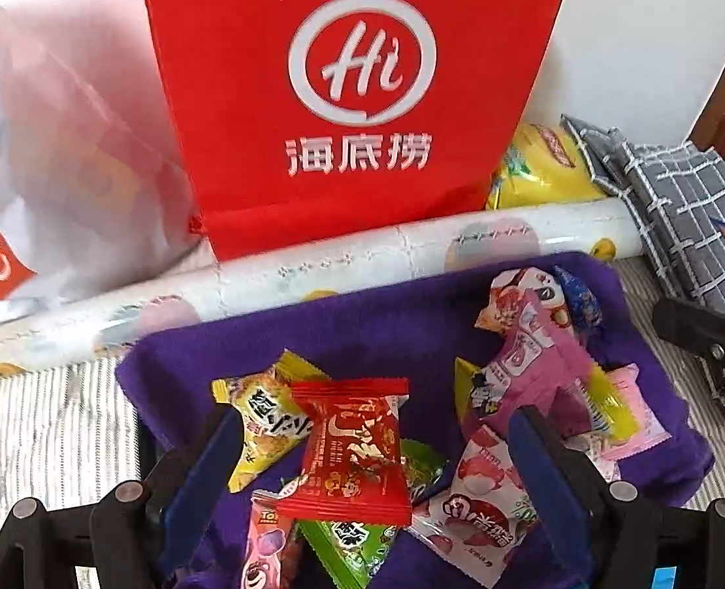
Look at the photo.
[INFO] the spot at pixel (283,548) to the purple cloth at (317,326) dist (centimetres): 13.4
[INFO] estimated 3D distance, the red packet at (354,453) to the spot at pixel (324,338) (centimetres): 10.5
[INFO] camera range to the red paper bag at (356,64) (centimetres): 19.8
